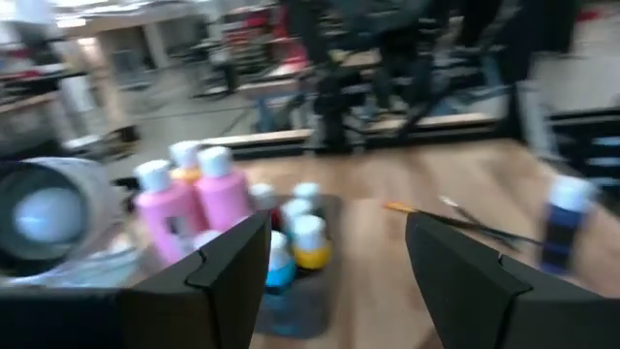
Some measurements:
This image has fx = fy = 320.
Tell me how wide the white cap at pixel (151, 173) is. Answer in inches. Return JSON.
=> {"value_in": 1.1}
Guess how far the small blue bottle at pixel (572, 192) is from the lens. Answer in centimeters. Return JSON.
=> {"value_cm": 27.4}
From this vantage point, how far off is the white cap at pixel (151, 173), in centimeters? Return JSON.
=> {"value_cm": 27.9}
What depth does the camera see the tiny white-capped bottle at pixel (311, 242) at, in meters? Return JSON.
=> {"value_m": 0.273}
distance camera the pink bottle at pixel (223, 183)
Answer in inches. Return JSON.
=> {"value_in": 11.7}
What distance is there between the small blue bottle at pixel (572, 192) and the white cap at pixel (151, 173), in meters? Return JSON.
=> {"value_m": 0.373}
